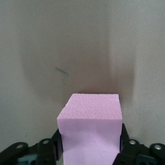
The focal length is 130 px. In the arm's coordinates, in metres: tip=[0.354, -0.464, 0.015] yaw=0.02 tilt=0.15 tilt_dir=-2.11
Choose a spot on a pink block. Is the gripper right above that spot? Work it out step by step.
Pink block: pixel (89, 127)
Spot straight below the gripper: (92, 134)
Error right in the picture: about 0.004 m
Error up in the picture: about 0.033 m
Picture right, in the arm's axes = (cos(yaw), sin(yaw)) = (cos(0.02), sin(0.02)) = (1.000, 0.020)
Picture up, in the arm's axes = (-sin(yaw), cos(yaw)) = (-0.020, 1.000)
Move = error right * picture right + error up * picture up = 0.004 * (1.000, 0.020) + 0.033 * (-0.020, 1.000) = (0.003, 0.033) m
Target = tip + move = (0.354, -0.464) + (0.003, 0.033) = (0.357, -0.431) m
Length of the move = sqrt(0.003^2 + 0.033^2) = 0.033 m
Lined up (within 0.02 m)? 0.033 >= 0.02, so no
